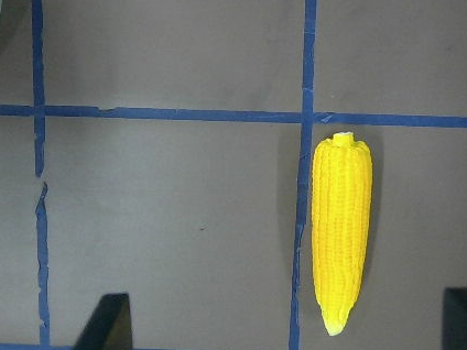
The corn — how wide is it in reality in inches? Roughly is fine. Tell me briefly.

For the corn, the width is 2 in.

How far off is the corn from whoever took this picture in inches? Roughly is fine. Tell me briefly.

The distance between the lens and the corn is 17 in.

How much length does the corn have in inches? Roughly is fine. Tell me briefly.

The span of the corn along its longest direction is 7 in.

